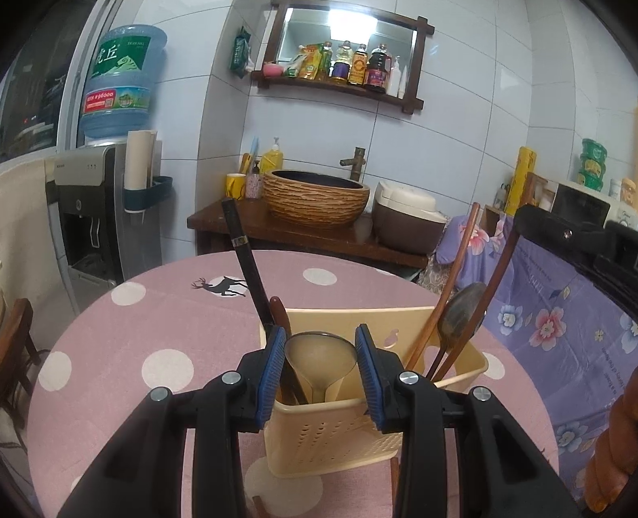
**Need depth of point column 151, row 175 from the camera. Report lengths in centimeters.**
55.7cm or so.

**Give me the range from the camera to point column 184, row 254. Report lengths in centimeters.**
That's 84.8cm.

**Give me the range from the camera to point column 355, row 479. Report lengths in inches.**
About 6.5in from the camera.

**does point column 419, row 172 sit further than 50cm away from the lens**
Yes

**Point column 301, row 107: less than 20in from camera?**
No

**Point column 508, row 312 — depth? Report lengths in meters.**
Close to 0.763m.

